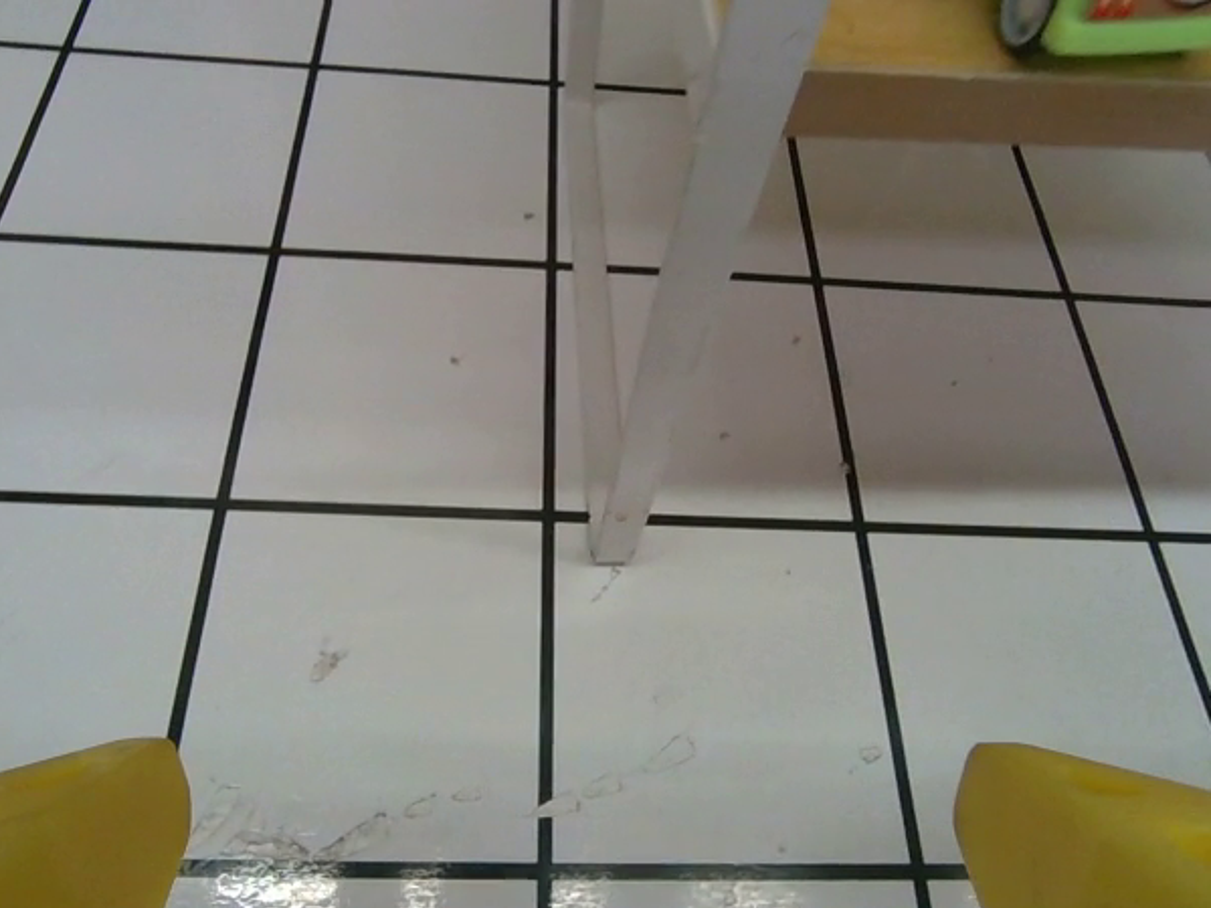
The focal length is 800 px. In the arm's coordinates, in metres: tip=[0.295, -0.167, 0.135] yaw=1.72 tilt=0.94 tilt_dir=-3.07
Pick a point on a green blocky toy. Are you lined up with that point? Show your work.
Green blocky toy: pixel (1173, 35)
Where the gripper would land if lowered straight down: (514, 846)
Error right in the image ≈ 0.071 m
Error up in the image ≈ 0.083 m
Image right, in the arm's axes = (cos(yaw), sin(yaw)) = (cos(1.72), sin(1.72)) = (-0.149, 0.989)
Image up, in the arm's axes = (-sin(yaw), cos(yaw)) = (-0.989, -0.149)
Move = error right × image right + error up × image up = 0.071 × (-0.149, 0.989) + 0.083 × (-0.989, -0.149) = (-0.093, 0.058) m
Goal = tip + move = (0.295, -0.167) + (-0.093, 0.058) = (0.202, -0.109) m
Length of the move = √((-0.093)² + 0.058²) = 0.110 m
Lined up (within 0.02 m)? 0.110 ≥ 0.02, so no
